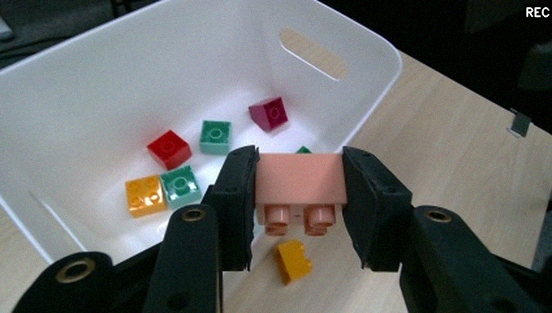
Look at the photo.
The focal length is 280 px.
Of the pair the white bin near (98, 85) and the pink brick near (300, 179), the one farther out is the white bin.
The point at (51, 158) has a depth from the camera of twenty-one centimetres.
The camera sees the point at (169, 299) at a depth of five centimetres.
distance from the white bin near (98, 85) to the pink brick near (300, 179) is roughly twenty-one centimetres
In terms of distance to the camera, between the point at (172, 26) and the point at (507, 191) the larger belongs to the point at (507, 191).
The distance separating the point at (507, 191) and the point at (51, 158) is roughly forty-eight centimetres.
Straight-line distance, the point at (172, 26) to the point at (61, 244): nineteen centimetres.
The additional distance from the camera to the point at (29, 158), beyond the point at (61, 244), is five centimetres.
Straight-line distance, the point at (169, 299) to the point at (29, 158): twenty-two centimetres.
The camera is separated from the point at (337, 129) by thirty-two centimetres.
